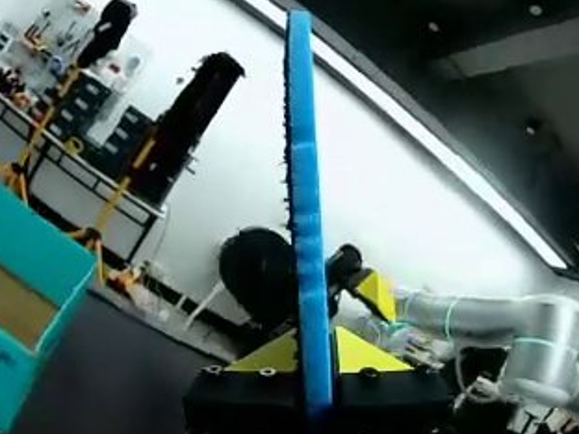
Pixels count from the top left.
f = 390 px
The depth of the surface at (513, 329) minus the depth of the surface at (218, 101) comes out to -1.74 m.
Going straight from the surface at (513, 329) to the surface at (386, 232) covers 3.13 m.
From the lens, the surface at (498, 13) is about 2.28 m away.
